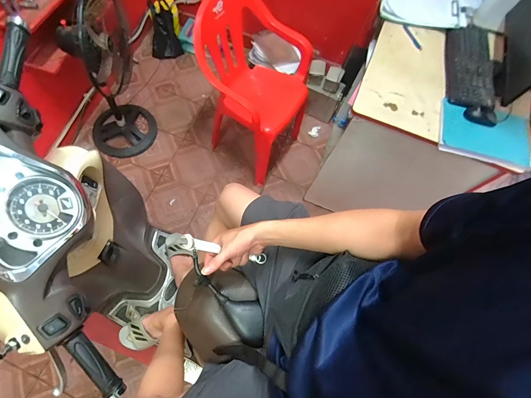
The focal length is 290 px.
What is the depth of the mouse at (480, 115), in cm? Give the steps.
Edges: (463, 113), (497, 118)
Real span ≈ 11.5 cm
Apparent span = sqrt((497 - 463)^2 + (118 - 113)^2) = 34 px
Distance = focal length * real span / apparent span = 290 * 11.5 / 34 = 98.1 cm
